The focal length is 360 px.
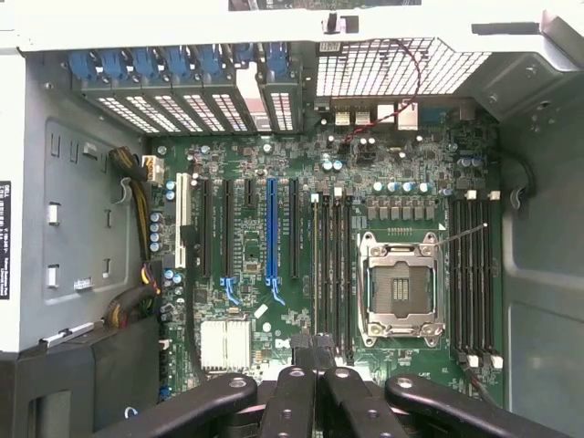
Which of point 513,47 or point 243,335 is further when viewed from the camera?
point 243,335

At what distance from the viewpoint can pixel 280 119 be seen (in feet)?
0.97

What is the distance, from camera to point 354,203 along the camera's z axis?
32.9cm

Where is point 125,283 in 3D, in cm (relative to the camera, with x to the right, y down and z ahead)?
(-14.1, 5.1, 30.4)

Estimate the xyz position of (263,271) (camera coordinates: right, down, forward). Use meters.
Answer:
(-0.025, 0.044, 0.331)

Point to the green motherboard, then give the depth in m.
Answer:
[300,274], 0.329 m

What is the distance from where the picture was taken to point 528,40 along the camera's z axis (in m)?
0.20

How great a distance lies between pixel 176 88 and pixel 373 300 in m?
0.23

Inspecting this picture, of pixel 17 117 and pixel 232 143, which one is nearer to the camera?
pixel 17 117

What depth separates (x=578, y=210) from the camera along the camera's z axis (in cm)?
23.5

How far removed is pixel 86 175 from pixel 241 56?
13.7cm

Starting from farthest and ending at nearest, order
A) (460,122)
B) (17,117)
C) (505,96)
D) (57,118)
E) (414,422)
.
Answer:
(460,122), (505,96), (57,118), (17,117), (414,422)

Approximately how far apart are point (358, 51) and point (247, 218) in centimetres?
17.1

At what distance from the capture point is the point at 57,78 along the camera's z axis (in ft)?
0.72

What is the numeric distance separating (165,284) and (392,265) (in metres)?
0.21

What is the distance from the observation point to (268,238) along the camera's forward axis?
0.32 m

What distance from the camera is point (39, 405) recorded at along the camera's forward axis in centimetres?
20.2

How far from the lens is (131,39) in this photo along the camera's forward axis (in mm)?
189
